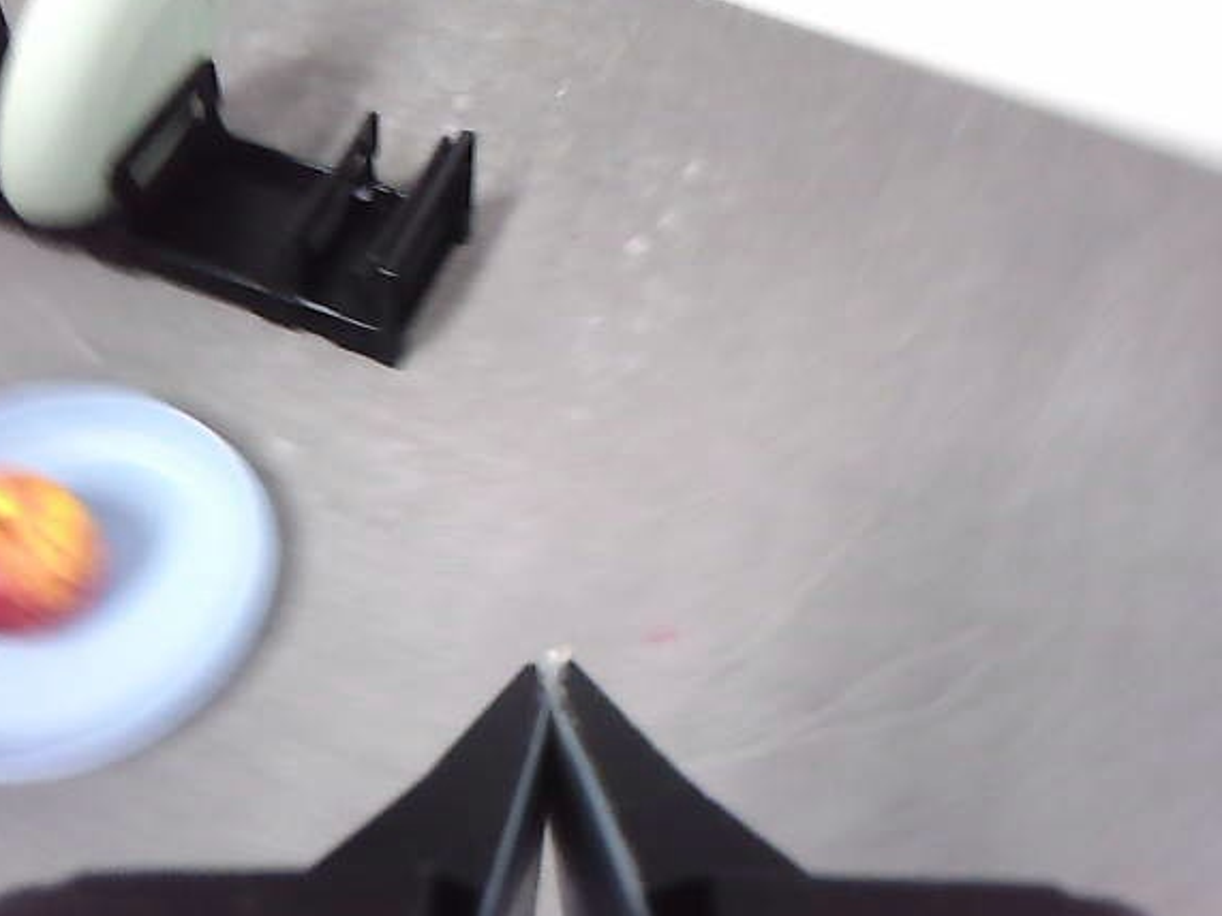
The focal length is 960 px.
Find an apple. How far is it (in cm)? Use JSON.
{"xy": [3, 548], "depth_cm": 40.2}
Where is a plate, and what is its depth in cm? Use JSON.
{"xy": [155, 613], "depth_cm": 47.4}
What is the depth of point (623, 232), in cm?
63.9
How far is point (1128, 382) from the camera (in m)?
0.63
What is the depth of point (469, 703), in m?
0.47
